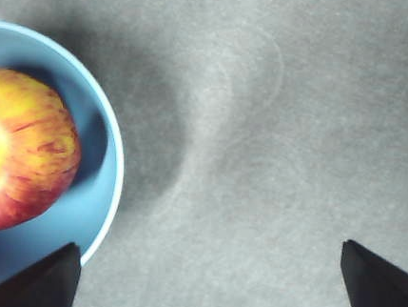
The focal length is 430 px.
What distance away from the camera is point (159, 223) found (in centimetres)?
23.7

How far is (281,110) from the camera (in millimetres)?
235

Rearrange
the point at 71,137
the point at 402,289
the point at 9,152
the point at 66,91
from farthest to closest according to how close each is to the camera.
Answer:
the point at 66,91 > the point at 71,137 > the point at 9,152 > the point at 402,289

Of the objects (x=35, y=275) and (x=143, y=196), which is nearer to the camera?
(x=35, y=275)

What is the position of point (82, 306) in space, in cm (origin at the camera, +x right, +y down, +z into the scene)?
(-6.7, 8.4, 23.8)

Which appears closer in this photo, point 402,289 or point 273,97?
point 402,289

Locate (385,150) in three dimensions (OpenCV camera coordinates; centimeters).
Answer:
(9.9, -0.2, 23.4)

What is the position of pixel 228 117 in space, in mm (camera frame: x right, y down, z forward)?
(14, -20, 235)

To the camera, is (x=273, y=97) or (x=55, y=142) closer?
(x=55, y=142)

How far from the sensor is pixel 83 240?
0.634 ft

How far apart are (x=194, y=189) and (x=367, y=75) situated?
4.46 inches

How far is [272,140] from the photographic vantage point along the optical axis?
235 millimetres

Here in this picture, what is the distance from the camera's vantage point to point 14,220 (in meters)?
0.18

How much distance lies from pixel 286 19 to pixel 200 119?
0.235 ft

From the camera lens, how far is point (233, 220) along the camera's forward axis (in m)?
0.24

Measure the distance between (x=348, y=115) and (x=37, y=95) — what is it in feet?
0.52

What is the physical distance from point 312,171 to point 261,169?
2.8cm

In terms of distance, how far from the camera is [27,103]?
177mm

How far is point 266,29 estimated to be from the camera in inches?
9.19

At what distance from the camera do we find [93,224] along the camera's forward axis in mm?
193

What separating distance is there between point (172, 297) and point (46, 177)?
102 mm

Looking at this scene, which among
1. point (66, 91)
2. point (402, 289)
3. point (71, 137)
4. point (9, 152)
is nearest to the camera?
point (402, 289)

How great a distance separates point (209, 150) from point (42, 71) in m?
0.09
